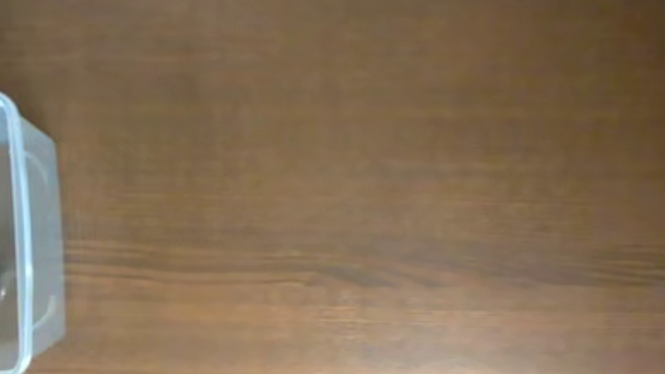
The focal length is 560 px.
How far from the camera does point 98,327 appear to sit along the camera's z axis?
1.350 ft

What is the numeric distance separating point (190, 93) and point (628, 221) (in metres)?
0.365

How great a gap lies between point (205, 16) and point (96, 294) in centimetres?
24.2

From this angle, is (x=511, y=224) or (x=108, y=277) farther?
(x=511, y=224)

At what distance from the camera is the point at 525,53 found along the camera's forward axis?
1.576 ft

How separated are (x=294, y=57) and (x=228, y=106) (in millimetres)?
68

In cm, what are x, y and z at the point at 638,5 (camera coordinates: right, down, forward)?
(24.6, -14.7, 49.7)

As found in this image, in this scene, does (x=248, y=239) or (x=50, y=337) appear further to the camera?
(x=248, y=239)

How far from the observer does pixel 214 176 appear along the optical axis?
43.7cm

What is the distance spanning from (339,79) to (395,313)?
192mm

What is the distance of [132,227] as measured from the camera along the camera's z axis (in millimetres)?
424

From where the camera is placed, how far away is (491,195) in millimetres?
463

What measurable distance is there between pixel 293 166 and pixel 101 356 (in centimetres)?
21.3

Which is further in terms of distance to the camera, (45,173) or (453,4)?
(453,4)

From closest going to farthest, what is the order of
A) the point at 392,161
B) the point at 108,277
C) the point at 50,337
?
the point at 50,337 → the point at 108,277 → the point at 392,161

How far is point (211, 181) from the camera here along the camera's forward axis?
43.6cm

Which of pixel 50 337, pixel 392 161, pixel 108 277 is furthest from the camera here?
pixel 392 161

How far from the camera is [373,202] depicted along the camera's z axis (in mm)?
450

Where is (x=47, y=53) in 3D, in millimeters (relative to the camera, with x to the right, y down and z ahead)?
(-233, -109, 432)

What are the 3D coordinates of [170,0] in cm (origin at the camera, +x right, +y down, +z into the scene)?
(-13.4, -15.3, 44.9)

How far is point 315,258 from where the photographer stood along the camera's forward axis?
0.439 meters

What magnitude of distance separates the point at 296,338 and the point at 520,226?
0.199 metres

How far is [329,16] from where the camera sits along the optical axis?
1.522 feet
